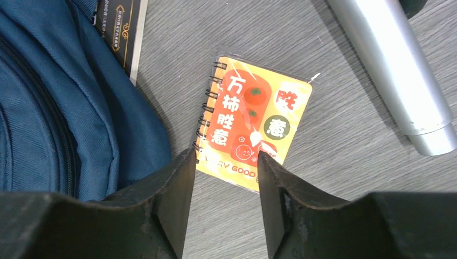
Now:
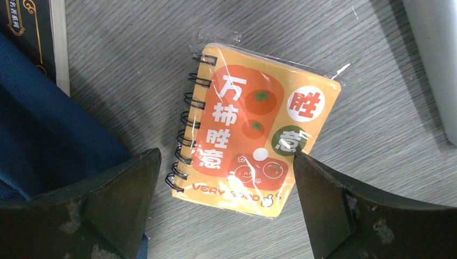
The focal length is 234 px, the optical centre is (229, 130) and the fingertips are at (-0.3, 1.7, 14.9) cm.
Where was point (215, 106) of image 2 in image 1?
[224, 96]
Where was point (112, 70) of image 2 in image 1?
[163, 74]
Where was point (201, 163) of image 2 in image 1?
[213, 140]
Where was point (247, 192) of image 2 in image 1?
[245, 168]
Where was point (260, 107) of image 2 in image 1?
[254, 99]
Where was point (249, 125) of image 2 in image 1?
[247, 112]
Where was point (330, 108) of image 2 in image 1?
[305, 103]
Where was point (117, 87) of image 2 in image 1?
[164, 85]
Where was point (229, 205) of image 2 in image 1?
[232, 178]
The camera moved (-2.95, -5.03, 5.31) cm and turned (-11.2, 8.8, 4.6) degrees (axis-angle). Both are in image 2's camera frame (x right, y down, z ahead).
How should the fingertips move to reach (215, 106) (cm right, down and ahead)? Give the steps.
Same point in image 1: (224, 96)
Lens distortion: small
Corrected for the turn = (224, 96) rotated by (11.2, -8.8, -4.6) degrees = (182, 48)
Parallax in y = 48 - 106 = -58 px
Pixels from centre = 48 - 130 = -82 px
Depth = (focal length * move down - pixels from centre * move ahead) / parallax = (234 * (-5.03) - (-82) * 5.31) / (-58) = (-1177.02 - (-435.42)) / (-58) = -741.6 / (-58) = 12.8 cm
Right of the camera = (x - centre x) * depth / focal length = (215 - 229) * 12.8 / 234 = -0.8 cm
Down from the camera = (y - centre y) * depth / focal length = (106 - 130) * 12.8 / 234 = -1.3 cm
From the fingertips = (right, down, depth) - fingertips = (-0.8, -1.3, 12.8) - (-0.3, 1.7, 14.9) = (-0.5, -3.0, -2.1) cm
Would the fingertips close on that exact spot? no
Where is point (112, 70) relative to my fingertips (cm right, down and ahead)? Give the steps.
Same point in image 1: (163, 74)
Lens distortion: small
Corrected for the turn = (163, 74) rotated by (11.2, -8.8, -4.6) degrees = (109, 25)
Parallax in y = 25 - 70 = -45 px
Pixels from centre = 25 - 130 = -105 px
Depth = (focal length * move down - pixels from centre * move ahead) / parallax = (234 * (-5.03) - (-105) * 5.31) / (-45) = (-1177.02 - (-557.55)) / (-45) = -619.47 / (-45) = 13.8 cm
Right of the camera = (x - centre x) * depth / focal length = (112 - 229) * 13.8 / 234 = -6.9 cm
Down from the camera = (y - centre y) * depth / focal length = (70 - 130) * 13.8 / 234 = -3.5 cm
From the fingertips = (right, down, depth) - fingertips = (-6.9, -3.5, 13.8) - (-0.3, 1.7, 14.9) = (-6.6, -5.2, -1.1) cm
Would the fingertips close on that exact spot? no
